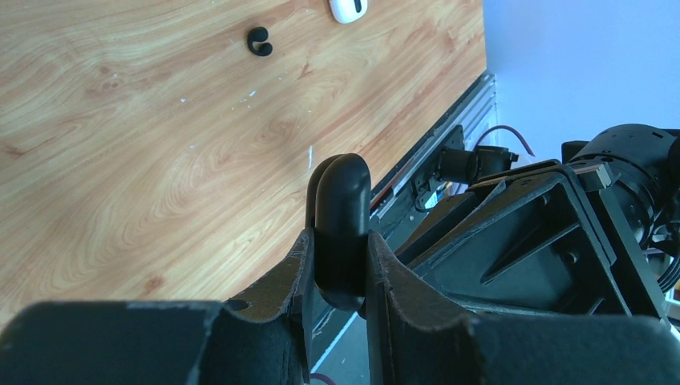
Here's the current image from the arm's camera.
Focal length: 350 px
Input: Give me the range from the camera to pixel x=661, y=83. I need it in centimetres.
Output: Roughly 64.3 centimetres from the viewpoint.
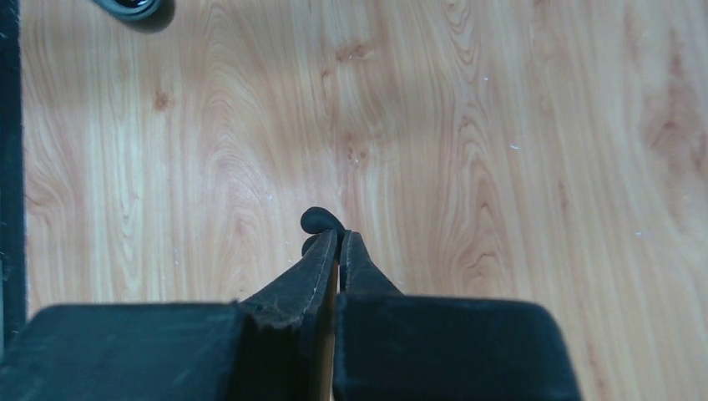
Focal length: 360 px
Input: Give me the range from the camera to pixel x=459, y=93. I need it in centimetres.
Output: Roughly 30.9 centimetres from the viewpoint.
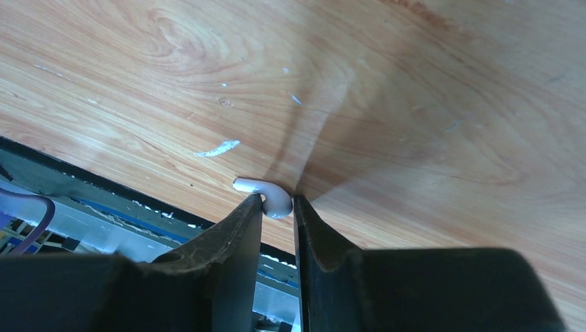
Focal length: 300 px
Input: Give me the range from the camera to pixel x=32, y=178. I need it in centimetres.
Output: Roughly 29.8 centimetres from the viewpoint.
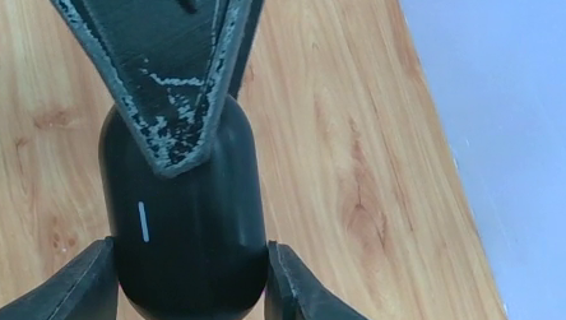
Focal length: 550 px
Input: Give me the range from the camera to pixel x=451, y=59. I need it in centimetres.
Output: Roughly 61.9 centimetres from the viewpoint.
